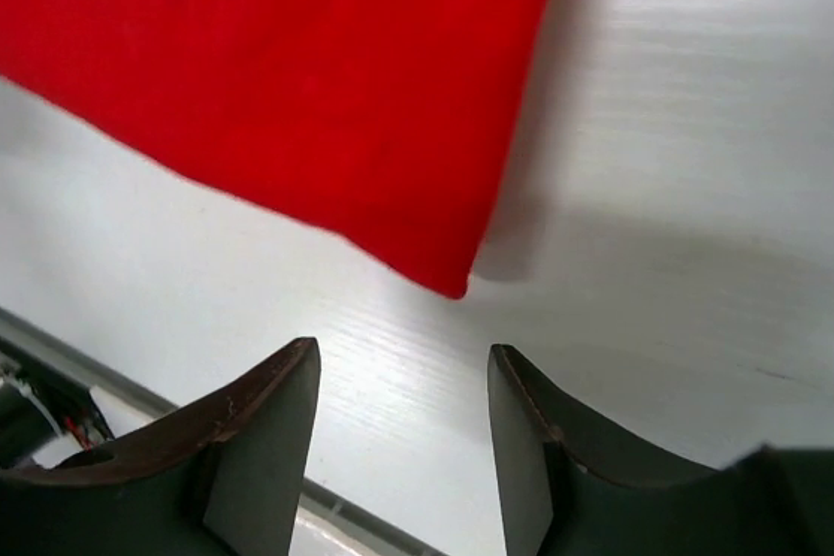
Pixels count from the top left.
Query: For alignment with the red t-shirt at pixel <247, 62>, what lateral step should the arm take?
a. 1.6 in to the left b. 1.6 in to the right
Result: a
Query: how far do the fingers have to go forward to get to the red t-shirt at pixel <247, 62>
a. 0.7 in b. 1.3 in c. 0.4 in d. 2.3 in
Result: d
